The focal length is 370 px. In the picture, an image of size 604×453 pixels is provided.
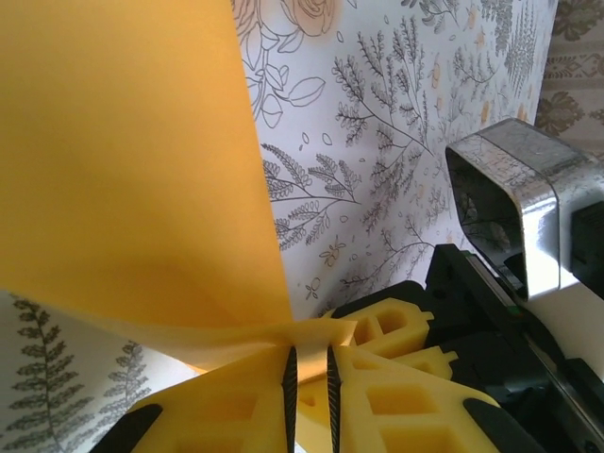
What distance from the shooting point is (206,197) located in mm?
95

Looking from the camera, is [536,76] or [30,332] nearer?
[30,332]

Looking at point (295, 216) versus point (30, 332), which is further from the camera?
point (295, 216)

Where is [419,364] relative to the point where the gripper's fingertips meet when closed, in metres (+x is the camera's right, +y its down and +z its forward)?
(0.036, 0.011, 0.026)

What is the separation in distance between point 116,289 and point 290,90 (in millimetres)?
78

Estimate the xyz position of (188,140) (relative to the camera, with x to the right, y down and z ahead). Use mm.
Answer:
(-28, -21, 88)

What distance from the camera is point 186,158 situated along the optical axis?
88 mm

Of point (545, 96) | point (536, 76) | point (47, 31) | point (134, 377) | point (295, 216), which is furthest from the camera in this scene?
point (545, 96)

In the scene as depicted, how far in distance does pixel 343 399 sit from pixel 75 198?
64 millimetres

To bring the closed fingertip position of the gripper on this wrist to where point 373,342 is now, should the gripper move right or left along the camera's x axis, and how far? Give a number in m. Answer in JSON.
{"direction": "right", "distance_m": 0.023}

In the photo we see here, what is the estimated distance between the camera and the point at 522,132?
4.11 inches

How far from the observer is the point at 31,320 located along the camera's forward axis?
7.2cm

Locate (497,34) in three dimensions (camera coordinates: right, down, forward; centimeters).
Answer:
(15.9, -15.9, 30.0)

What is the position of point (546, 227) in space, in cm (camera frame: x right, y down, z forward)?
(5.9, 0.0, 8.9)

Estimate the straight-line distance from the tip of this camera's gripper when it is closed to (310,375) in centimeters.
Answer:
3.4

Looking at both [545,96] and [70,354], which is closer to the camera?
[70,354]

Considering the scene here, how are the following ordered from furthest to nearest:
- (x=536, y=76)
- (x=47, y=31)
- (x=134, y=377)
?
(x=536, y=76)
(x=134, y=377)
(x=47, y=31)

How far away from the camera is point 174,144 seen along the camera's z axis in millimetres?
85

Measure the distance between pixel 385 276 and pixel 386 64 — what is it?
0.360 feet

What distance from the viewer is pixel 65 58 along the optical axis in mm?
65

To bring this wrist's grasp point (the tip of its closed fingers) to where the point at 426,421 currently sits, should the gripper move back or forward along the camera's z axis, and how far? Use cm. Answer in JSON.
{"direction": "back", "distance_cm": 3.6}

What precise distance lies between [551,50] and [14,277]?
71.3 centimetres

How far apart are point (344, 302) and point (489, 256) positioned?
0.070 meters

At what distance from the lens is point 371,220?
0.591 feet

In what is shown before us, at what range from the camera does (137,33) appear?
74mm

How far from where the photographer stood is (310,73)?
0.407 feet
